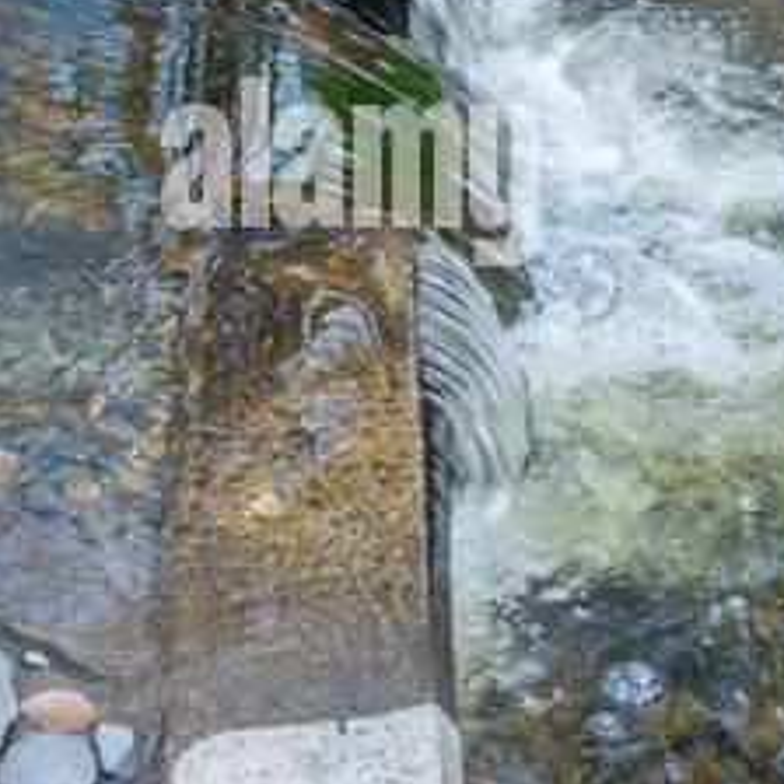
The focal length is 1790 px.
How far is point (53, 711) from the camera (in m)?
3.498
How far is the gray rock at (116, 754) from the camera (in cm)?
343.2
